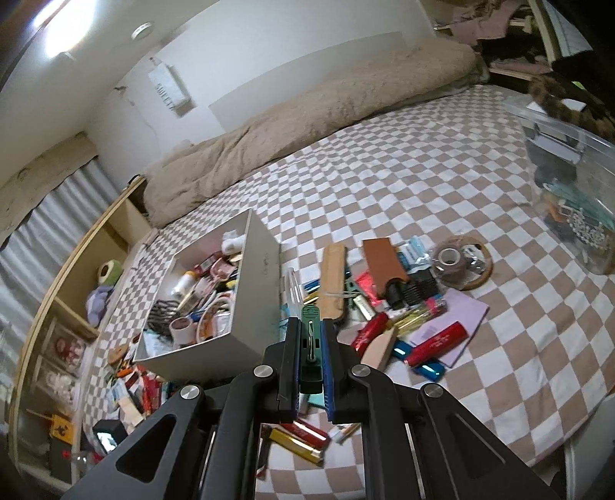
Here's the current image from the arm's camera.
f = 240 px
Operator: Less than 63 cm between the lens and point (155, 164)?
Robot: No
Operator: Distance from camera: which is greater, point (400, 336) or point (328, 465)?
Robot: Point (400, 336)
Operator: How far into the scene is point (173, 86), counting from the camera? (in cm)
Robot: 81.1 cm
Operator: Please report the distance between the lens and point (424, 245). (in cm)
Robot: 35.2 cm
Operator: checking depth order, point (503, 300) or point (441, 117) nearer the camera?
Robot: Point (503, 300)
Operator: What is the distance between point (155, 164) and point (441, 117), measured point to point? (in cm)
Robot: 144.0 cm
